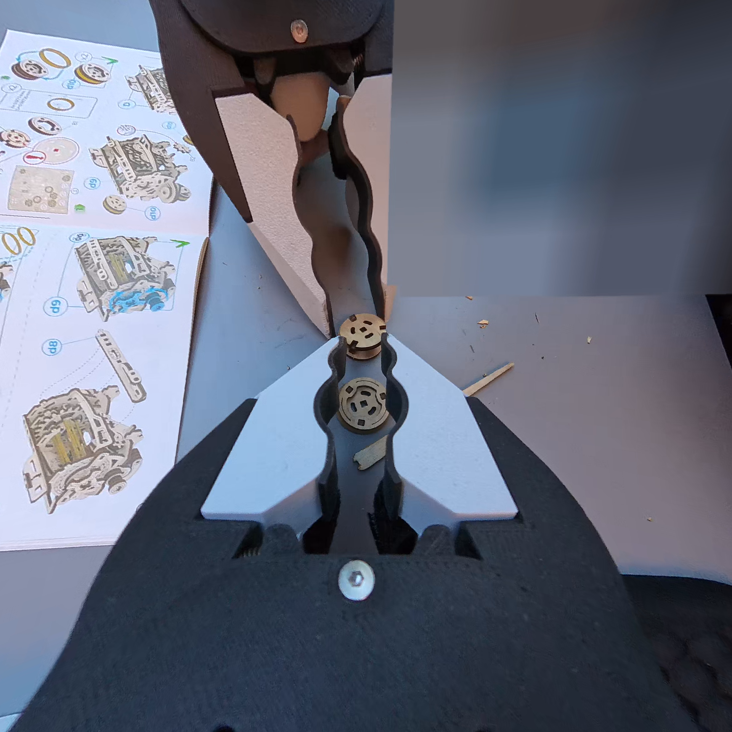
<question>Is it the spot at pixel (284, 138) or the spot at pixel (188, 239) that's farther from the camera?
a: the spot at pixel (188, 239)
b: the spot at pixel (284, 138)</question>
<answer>a</answer>
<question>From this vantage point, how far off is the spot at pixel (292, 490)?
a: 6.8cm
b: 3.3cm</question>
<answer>a</answer>
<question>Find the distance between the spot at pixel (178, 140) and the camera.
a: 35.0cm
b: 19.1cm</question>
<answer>b</answer>
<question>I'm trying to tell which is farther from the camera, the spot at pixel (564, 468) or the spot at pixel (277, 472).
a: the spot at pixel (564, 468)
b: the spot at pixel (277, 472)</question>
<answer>a</answer>
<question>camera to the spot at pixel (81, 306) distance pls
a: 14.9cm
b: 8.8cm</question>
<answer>a</answer>
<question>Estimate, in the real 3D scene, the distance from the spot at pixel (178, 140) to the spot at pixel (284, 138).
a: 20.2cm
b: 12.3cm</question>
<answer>b</answer>
